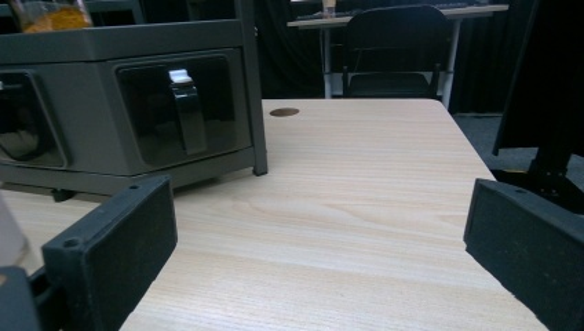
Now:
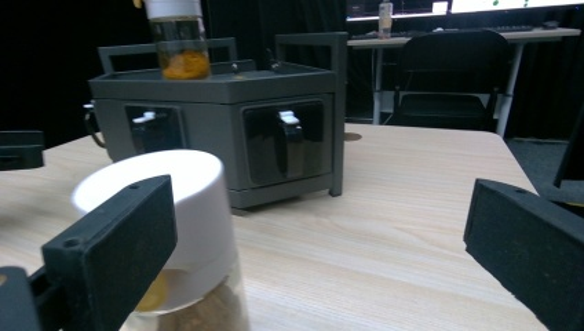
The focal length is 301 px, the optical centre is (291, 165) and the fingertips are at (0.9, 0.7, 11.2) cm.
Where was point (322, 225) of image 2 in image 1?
[239, 210]
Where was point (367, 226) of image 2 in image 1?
[292, 206]
